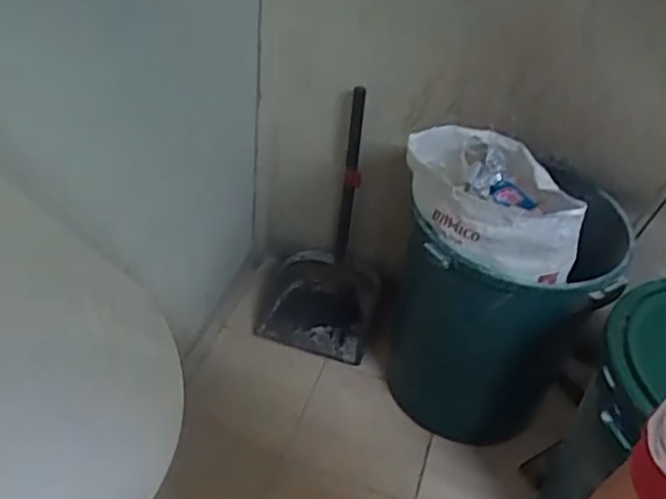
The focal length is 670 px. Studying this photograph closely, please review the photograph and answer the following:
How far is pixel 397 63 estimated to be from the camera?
1.435 meters

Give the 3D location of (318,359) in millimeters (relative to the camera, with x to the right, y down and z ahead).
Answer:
(-36, 270, 1650)

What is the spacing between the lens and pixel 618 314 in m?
1.082

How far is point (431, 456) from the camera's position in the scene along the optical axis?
146.1 cm

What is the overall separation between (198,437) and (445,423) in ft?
1.702

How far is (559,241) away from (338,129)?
62.5cm

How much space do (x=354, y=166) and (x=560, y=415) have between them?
0.725 m

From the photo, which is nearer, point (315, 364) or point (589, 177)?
point (589, 177)

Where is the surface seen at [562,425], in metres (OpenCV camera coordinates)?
(0.505, 0.387, 1.482)

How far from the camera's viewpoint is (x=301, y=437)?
1.458 m

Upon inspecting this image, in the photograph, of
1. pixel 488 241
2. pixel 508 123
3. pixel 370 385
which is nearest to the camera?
pixel 488 241

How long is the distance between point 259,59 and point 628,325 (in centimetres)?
82.8

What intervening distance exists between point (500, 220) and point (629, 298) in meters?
0.247

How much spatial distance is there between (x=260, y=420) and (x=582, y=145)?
90.4 centimetres

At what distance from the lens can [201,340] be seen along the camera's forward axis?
1.655 metres

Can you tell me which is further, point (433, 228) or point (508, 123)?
point (508, 123)

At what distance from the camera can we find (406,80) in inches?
58.34

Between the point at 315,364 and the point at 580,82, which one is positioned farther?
the point at 315,364

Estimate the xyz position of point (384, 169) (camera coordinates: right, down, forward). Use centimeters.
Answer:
(12.0, -18.9, 158.5)

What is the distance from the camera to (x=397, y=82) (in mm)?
1482

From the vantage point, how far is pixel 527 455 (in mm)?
1476

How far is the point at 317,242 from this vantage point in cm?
178.6

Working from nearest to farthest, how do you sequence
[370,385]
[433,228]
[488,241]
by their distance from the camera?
1. [488,241]
2. [433,228]
3. [370,385]
